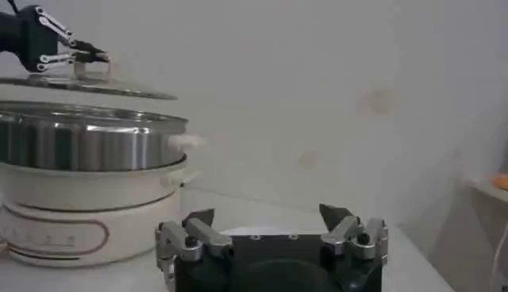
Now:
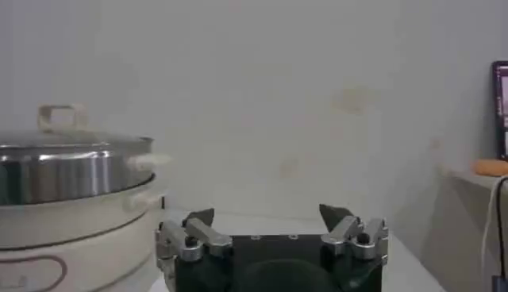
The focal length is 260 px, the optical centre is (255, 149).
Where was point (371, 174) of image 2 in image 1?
[390, 175]
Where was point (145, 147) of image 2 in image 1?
[181, 127]
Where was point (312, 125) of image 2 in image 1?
[337, 122]
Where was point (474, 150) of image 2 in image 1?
[495, 163]
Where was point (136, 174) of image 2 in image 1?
[174, 153]
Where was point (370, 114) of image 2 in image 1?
[396, 117]
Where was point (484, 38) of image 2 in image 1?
out of view
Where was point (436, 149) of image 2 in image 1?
[458, 159]
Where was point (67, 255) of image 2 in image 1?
[111, 223]
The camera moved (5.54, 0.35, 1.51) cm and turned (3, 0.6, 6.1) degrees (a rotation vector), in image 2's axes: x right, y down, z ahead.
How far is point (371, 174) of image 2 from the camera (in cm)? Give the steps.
Same point in image 1: (390, 175)
Lens distortion: small
Without the rotation = (390, 175) rotated by (-3, -0.6, -6.1) degrees = (390, 174)
Parallax in x = 390 - 371 = 19 px
Pixels from centre = 390 - 255 = 135 px
Depth = (focal length * move right - pixels from centre * move ahead) / parallax = (260 * 5.54 - 135 * 1.51) / 19 = (1440.4 - 203.85) / 19 = 1236.55 / 19 = 65.1 cm
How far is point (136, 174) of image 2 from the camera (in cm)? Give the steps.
Same point in image 1: (174, 153)
Lens distortion: small
Without the rotation = (174, 153) rotated by (-3, -0.6, -6.1) degrees = (172, 175)
Parallax in x = 172 - 136 = 36 px
Pixels from centre = 172 - 255 = -83 px
Depth = (focal length * move right - pixels from centre * move ahead) / parallax = (260 * 5.54 - (-83) * 1.51) / 36 = (1440.4 - (-125.33)) / 36 = 1565.73 / 36 = 43.5 cm
